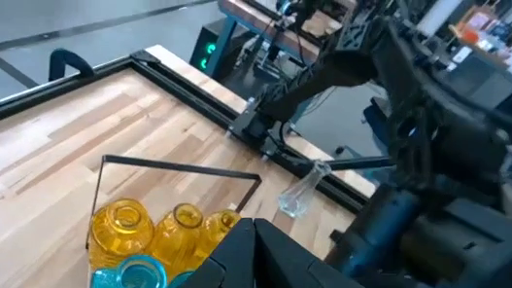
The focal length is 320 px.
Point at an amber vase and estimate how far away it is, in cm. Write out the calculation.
Position in the image: (122, 227)
Edges: (89, 246), (149, 217)
Apparent span = sqrt((149 - 89)^2 + (246 - 217)^2) = 67 px
Physical span: about 7.3 cm
Distance from the camera = focal length * physical span / apparent span = 320 * 7.3 / 67 = 34.9 cm
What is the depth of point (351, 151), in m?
2.80
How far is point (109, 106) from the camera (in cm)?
67.8
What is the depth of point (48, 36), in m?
2.30
